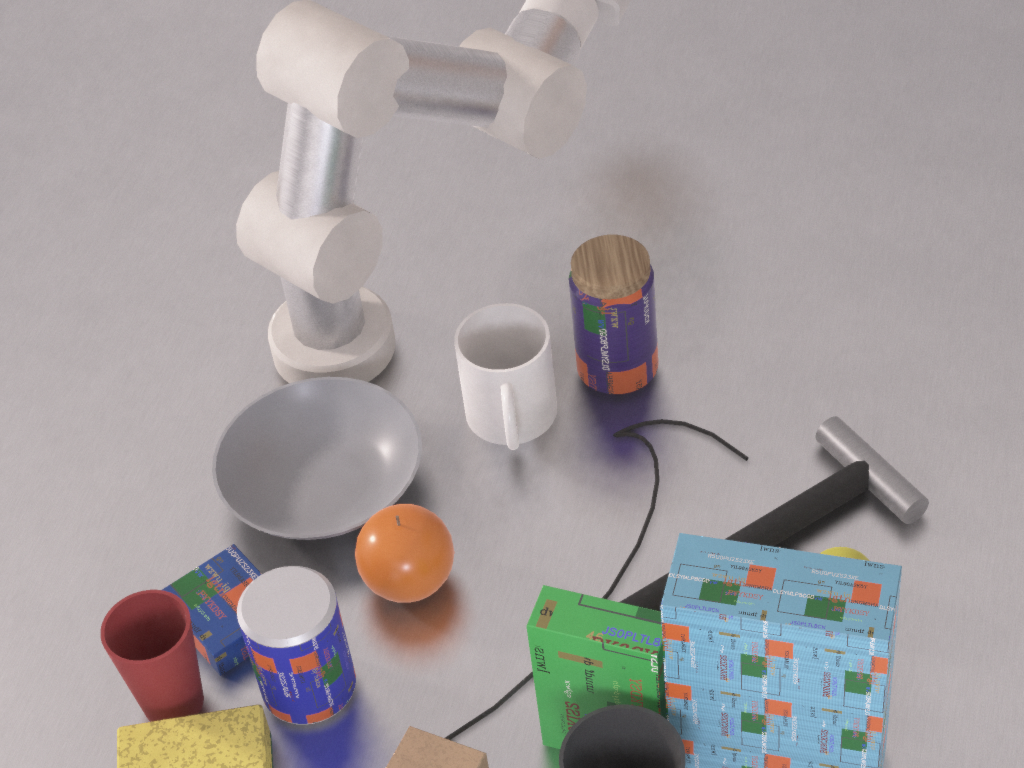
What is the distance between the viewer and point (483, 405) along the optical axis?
1.693m

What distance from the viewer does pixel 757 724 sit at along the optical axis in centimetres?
139.8

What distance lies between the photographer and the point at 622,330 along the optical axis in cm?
168.6

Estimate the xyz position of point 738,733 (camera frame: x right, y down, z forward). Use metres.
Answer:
(0.158, 0.244, 1.413)

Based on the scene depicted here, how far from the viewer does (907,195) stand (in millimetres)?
1888

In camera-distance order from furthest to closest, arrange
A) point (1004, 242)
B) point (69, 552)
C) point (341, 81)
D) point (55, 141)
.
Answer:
point (55, 141), point (1004, 242), point (69, 552), point (341, 81)

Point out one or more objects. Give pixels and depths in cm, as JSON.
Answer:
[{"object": "box", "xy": [592, 658], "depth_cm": 140.8}]

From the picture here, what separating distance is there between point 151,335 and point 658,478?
0.498 m

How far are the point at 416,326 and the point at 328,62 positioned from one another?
31.7 cm

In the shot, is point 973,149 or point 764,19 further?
point 764,19

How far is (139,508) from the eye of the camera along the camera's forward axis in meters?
1.711

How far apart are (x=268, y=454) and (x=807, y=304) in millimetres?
495

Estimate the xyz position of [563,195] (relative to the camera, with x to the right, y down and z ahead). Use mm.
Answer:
(49, -180, 1930)

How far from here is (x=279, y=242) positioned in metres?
1.678

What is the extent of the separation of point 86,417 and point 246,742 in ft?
1.367

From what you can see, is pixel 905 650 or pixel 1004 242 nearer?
pixel 905 650

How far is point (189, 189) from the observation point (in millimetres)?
1983

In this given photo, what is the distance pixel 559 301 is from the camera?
1834 mm
